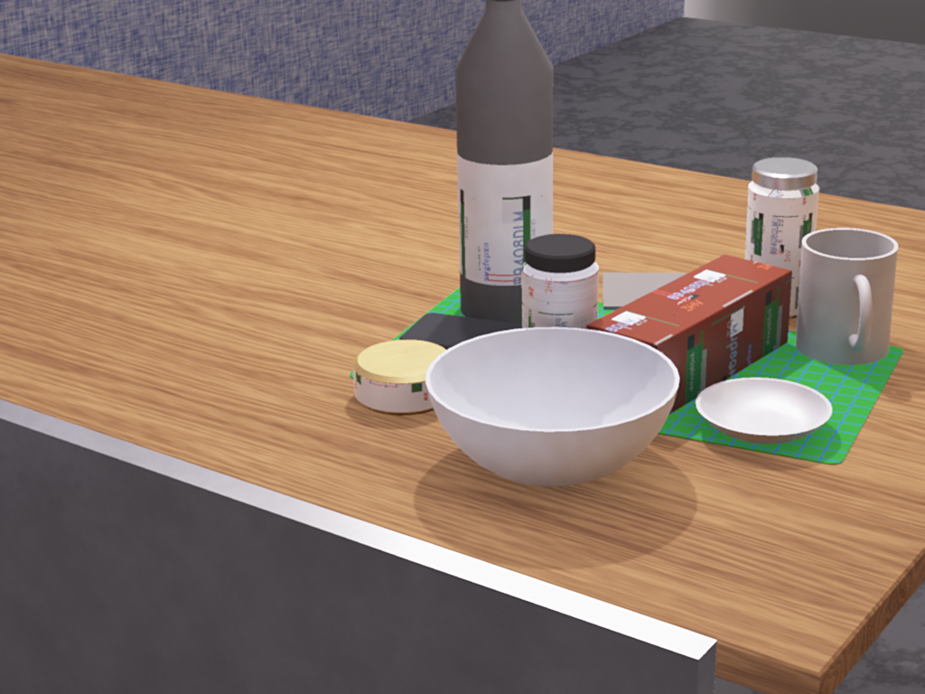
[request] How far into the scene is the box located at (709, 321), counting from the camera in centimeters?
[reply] 136
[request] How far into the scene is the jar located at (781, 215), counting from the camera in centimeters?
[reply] 149
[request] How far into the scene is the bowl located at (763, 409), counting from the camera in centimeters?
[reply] 134
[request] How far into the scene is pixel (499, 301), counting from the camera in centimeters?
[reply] 152
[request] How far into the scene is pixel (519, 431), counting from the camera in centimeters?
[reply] 117
